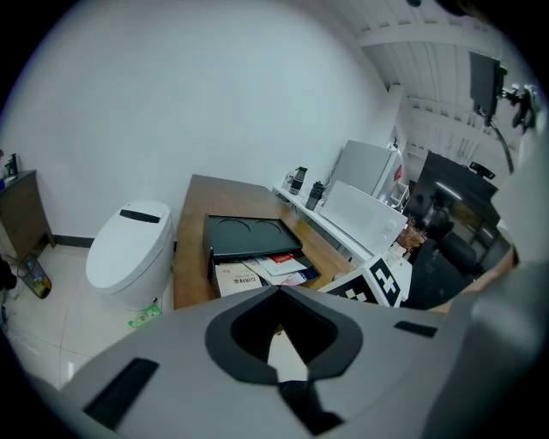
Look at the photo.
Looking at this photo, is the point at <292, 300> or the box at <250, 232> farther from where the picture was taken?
The box at <250, 232>
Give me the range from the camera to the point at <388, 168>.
33.4 inches
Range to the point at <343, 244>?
24.1 inches
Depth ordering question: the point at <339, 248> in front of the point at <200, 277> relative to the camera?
No
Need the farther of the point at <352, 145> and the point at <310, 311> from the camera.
The point at <352, 145>
